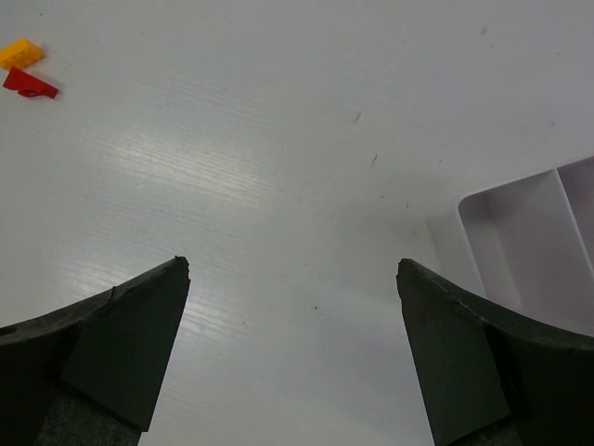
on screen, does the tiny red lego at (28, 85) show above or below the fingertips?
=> Above.
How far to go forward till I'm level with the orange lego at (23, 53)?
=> 21.6 centimetres.
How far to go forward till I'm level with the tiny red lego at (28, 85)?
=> 19.2 centimetres.
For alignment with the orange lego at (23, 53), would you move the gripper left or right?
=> Left.
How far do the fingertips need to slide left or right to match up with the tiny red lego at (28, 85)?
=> Left 22.4 centimetres.
